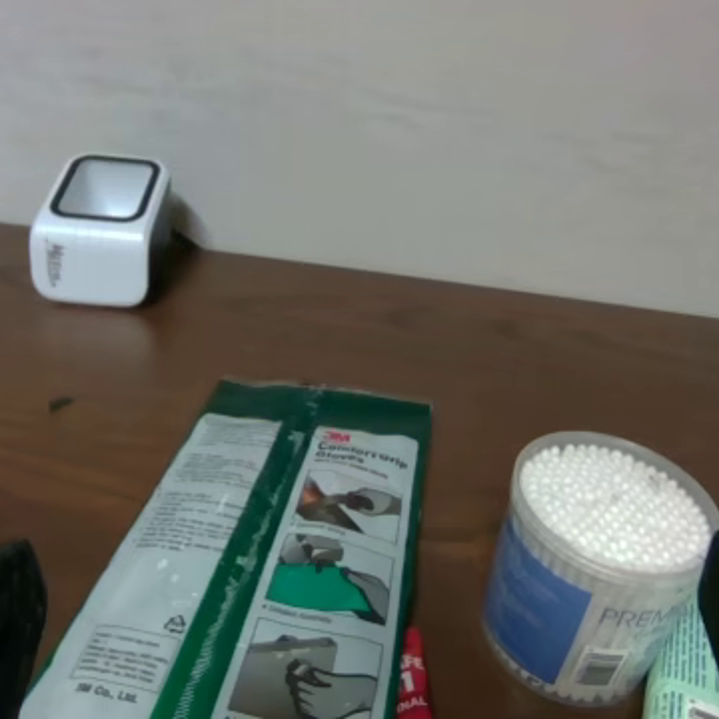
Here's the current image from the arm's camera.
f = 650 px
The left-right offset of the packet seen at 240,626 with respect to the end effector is 0.05 metres left.
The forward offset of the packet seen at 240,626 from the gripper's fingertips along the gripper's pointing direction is 0.12 metres.
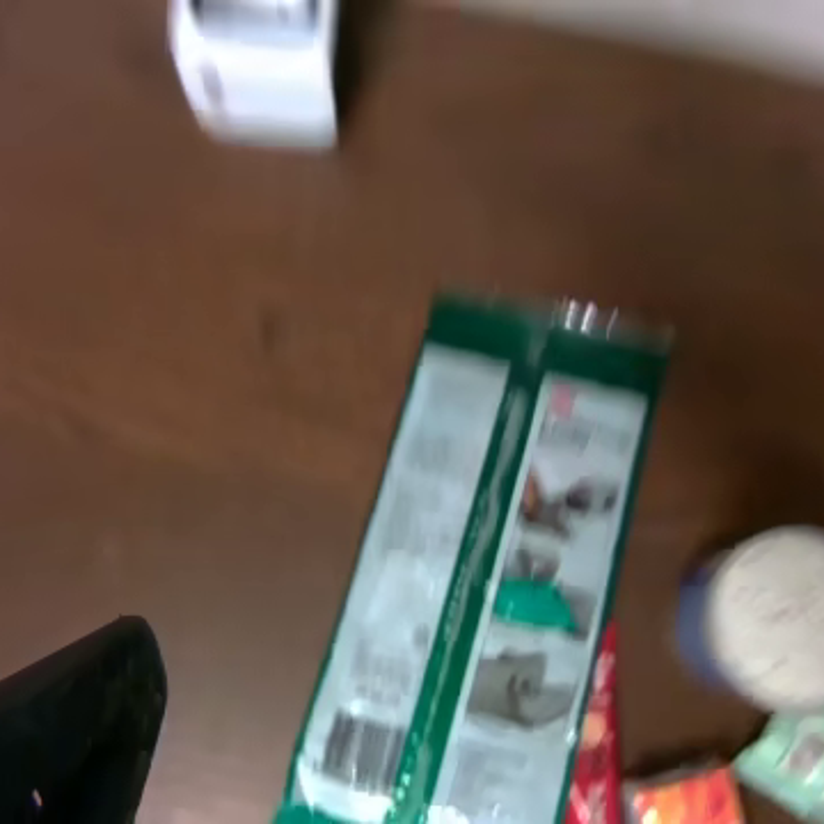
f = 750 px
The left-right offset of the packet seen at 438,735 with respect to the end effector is 0.04 metres left.
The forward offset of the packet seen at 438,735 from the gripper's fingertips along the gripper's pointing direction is 0.19 metres.
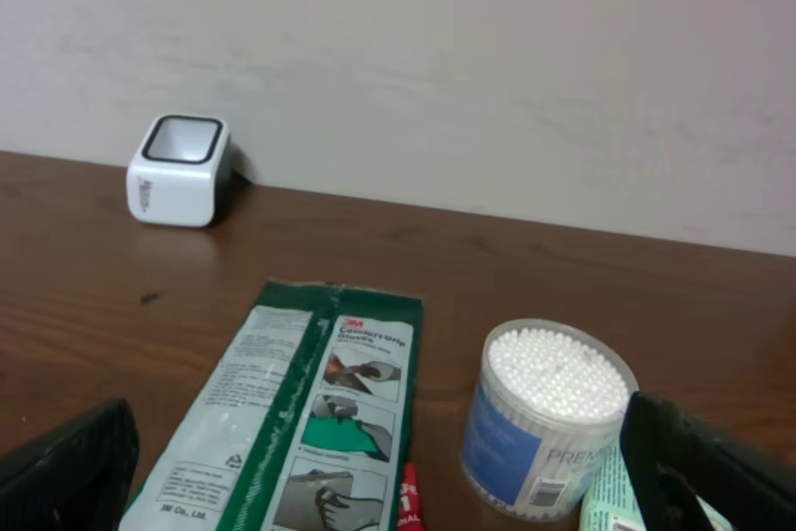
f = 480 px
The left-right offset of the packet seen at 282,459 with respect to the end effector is 0.05 metres left.
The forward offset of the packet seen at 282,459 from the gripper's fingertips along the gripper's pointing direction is 0.12 metres.
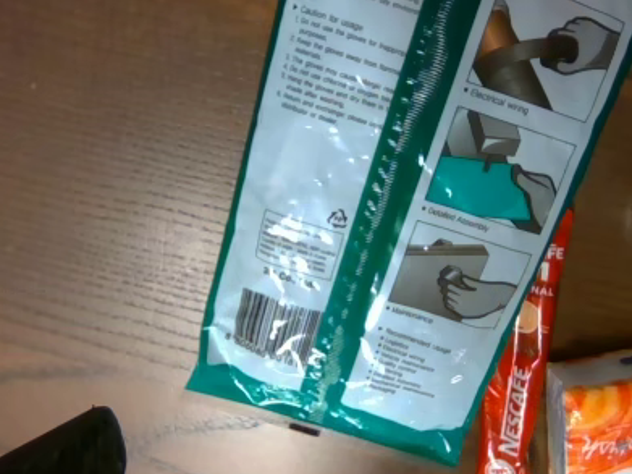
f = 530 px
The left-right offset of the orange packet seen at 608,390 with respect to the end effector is 0.10 metres right.
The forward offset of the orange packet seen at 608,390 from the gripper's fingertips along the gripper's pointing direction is 0.12 metres.
